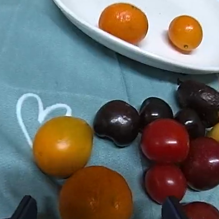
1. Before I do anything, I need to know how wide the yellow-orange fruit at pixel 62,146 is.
0.037 metres
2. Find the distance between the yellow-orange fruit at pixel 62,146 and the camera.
0.134 metres
